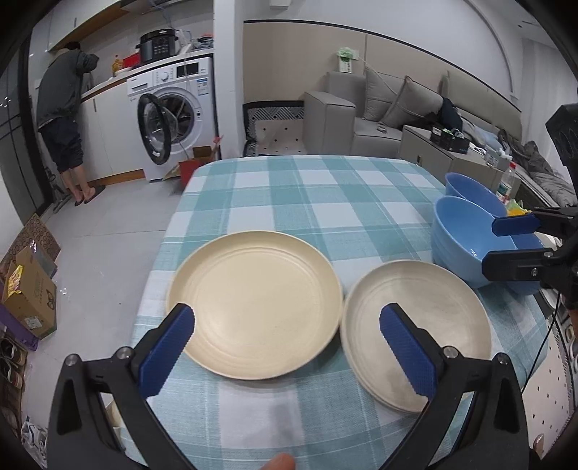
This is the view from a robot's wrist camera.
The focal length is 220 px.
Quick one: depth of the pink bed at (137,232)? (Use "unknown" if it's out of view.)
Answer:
unknown
Depth estimate for the table at (325,195), please. (Use "unknown" if it's out of view.)
Answer:
43.9 cm.
